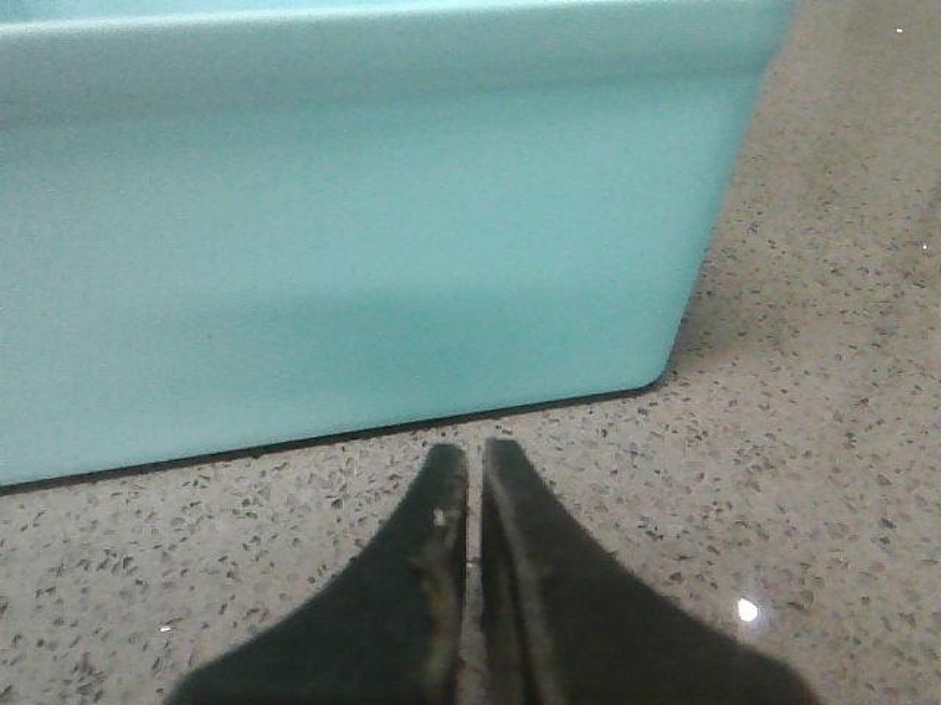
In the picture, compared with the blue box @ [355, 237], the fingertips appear lower.
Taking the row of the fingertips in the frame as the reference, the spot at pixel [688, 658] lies below it.
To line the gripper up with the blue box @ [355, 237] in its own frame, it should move 2.2 cm left and 3.7 cm up.
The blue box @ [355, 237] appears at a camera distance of 14.4 cm.
